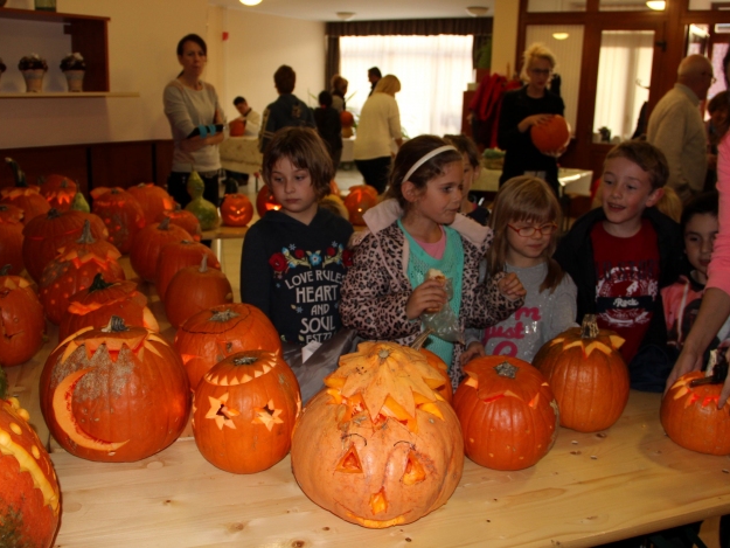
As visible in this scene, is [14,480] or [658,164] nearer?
[14,480]

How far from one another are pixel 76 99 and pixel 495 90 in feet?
15.2

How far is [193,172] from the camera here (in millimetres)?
4426

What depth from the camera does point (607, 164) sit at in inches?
100

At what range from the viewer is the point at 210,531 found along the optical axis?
1.34 meters

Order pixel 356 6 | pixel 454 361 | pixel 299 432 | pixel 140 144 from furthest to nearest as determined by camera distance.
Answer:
pixel 356 6, pixel 140 144, pixel 454 361, pixel 299 432

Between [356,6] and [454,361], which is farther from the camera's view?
[356,6]

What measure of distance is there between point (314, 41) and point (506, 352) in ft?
61.7

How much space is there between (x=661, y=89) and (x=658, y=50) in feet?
1.75

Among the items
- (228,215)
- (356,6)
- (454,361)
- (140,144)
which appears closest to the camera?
(454,361)

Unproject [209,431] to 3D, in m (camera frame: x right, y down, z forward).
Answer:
(-0.37, 0.37, 1.57)

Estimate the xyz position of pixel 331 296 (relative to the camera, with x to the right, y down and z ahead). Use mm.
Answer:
(-125, 82, 2458)

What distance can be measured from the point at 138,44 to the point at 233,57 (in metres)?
11.4

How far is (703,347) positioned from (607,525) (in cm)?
77

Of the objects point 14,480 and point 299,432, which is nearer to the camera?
point 14,480

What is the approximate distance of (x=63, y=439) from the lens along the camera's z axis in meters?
1.58

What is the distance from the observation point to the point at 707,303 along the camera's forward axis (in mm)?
2008

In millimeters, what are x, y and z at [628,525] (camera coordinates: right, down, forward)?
(552, 526, 1420)

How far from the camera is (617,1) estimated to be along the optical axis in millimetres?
9669

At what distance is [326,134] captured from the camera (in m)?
9.60

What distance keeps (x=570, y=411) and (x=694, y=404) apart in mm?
303

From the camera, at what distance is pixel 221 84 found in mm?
16548

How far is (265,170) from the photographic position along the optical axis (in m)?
2.46
